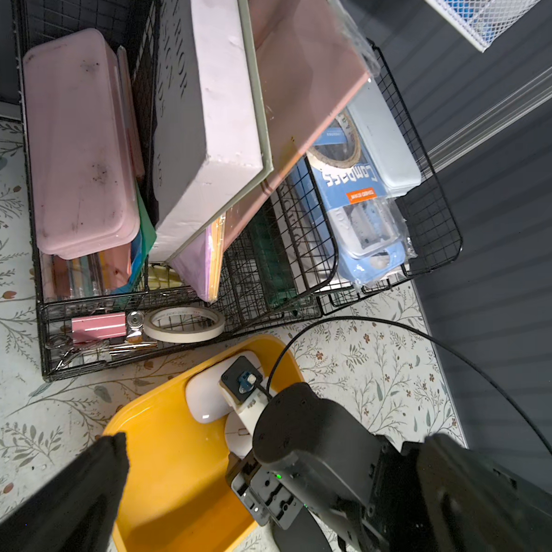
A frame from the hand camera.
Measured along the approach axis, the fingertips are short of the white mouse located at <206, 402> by 8 inches.
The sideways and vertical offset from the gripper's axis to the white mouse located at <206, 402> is 3 inches left and 8 inches down.
